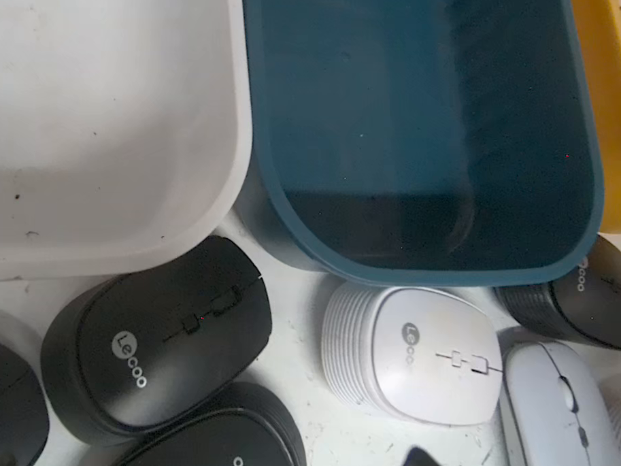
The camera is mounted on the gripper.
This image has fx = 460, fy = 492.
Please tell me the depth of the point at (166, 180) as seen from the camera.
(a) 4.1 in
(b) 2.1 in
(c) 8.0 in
c
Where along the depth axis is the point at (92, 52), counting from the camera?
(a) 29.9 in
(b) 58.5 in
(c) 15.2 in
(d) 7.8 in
d
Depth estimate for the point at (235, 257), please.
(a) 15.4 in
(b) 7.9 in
b
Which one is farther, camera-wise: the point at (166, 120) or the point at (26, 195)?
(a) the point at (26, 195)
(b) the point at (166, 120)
b
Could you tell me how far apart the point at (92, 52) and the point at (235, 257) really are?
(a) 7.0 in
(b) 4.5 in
b
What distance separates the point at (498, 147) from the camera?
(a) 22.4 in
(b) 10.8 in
b
